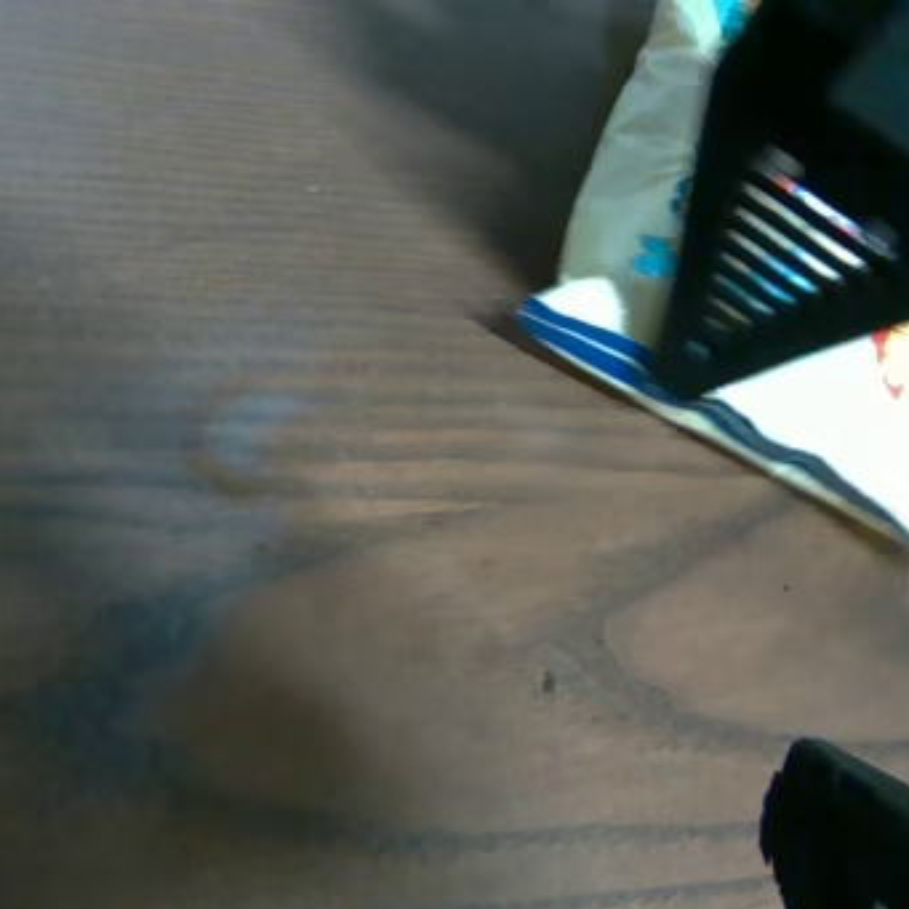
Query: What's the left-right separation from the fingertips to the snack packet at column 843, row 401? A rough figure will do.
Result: right by 13 cm
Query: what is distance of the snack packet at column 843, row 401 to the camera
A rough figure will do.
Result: approx. 23 cm
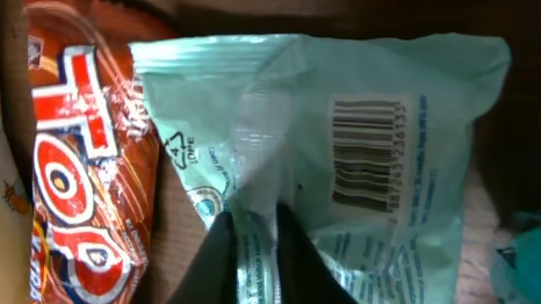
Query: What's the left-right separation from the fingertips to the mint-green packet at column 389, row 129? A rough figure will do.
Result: right by 3 cm
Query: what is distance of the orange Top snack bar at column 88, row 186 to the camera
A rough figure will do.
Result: approx. 11 cm
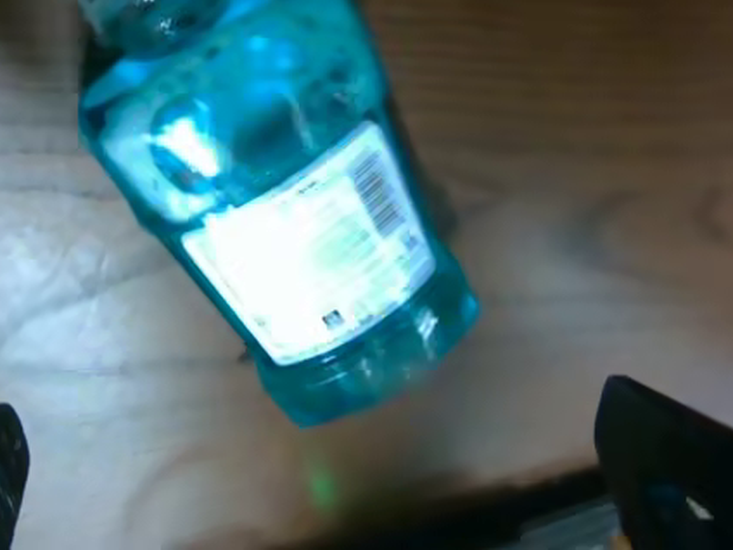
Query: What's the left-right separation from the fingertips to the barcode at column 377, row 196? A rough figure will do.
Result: right by 2 cm
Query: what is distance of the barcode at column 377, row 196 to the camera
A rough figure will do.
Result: approx. 15 cm
